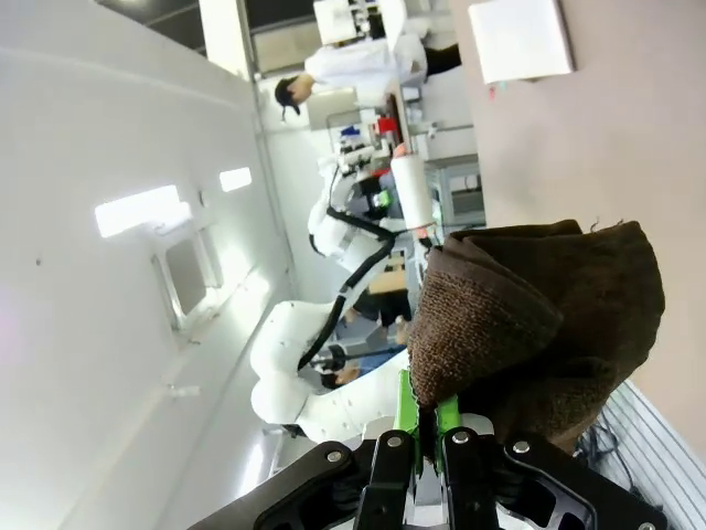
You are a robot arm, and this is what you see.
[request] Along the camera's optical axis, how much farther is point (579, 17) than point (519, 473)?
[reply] Relative to point (519, 473), point (579, 17) is further back by 0.23 metres.
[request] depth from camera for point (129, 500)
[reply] From the lens, point (129, 500) is about 1.72 metres away.
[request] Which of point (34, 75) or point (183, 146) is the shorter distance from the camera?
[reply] In the depth comparison of point (34, 75) and point (183, 146), the closer one is point (34, 75).
